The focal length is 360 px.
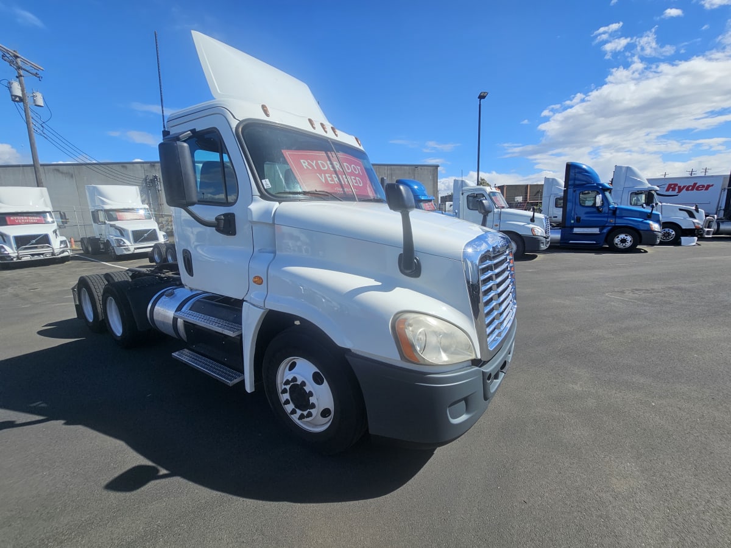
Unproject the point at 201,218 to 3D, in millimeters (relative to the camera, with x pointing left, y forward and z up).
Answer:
(1483, 3244, 505)

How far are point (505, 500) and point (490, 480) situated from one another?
0.56 feet

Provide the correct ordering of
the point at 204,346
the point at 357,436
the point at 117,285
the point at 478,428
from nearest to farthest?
the point at 357,436
the point at 478,428
the point at 204,346
the point at 117,285

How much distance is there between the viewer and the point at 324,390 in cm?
252

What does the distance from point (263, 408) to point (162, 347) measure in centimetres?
251

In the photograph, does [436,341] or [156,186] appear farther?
[156,186]

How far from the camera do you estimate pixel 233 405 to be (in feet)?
11.1

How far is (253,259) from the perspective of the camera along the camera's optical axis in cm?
286

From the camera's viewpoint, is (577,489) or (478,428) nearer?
(577,489)

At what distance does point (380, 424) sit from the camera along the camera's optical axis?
226cm

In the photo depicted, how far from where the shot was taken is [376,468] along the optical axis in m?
2.55

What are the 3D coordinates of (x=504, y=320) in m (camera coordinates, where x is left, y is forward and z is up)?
(-1.04, 2.68, -0.35)

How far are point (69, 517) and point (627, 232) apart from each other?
17.4m

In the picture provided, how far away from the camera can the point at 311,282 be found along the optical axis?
2418 mm

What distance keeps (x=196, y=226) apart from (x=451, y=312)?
8.36ft

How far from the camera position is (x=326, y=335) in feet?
8.09

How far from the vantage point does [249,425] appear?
10.1 ft

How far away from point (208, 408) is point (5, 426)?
170cm

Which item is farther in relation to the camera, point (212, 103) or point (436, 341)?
point (212, 103)

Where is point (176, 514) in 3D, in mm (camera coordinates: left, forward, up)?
(1134, 2146, -1445)

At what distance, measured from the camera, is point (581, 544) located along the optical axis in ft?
6.29

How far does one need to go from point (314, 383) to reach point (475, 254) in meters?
1.44

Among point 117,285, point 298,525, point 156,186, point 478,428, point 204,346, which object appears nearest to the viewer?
point 298,525
